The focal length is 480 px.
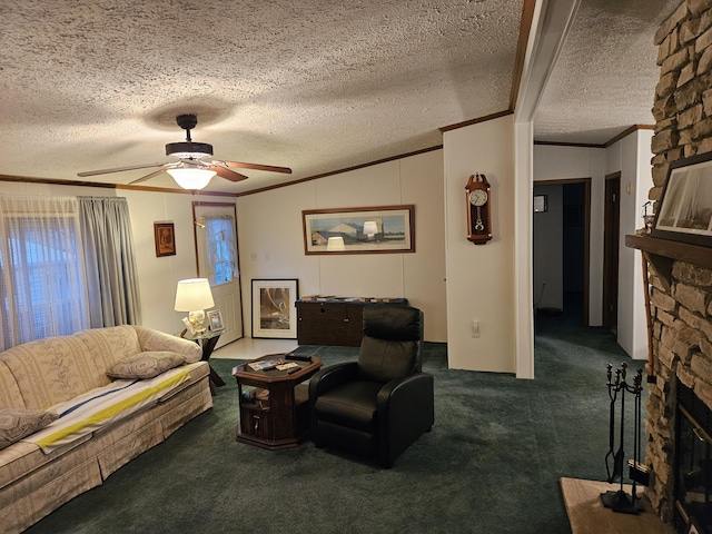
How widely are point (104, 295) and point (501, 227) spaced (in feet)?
12.7

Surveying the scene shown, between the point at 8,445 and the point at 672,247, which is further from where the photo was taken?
the point at 8,445

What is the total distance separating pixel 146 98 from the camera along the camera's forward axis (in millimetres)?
2545

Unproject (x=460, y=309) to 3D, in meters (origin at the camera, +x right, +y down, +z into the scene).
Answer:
(1.08, 0.45, 4.94)

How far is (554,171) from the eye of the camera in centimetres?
609

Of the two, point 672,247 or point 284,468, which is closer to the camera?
point 672,247

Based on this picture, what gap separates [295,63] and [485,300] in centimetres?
323

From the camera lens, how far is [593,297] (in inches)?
247

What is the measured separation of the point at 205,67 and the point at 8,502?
8.31 feet

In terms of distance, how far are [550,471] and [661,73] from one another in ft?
7.66

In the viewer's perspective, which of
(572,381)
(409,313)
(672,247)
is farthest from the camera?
(572,381)

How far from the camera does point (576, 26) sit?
241cm

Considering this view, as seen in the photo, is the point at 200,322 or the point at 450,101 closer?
the point at 450,101

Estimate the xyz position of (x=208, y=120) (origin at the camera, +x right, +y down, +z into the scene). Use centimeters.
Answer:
(-99, -98, 320)

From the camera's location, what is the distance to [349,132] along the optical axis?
14.1 feet

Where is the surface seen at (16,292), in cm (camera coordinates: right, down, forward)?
(-264, 19, 369)

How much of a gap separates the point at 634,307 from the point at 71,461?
5119mm

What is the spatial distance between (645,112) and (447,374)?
3.04 m

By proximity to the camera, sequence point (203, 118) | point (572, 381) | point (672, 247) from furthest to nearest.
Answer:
point (572, 381) > point (203, 118) > point (672, 247)

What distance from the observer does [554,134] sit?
17.9 ft

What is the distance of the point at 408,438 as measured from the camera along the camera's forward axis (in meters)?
3.32

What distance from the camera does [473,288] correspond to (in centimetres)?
487

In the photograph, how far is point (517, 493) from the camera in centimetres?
279
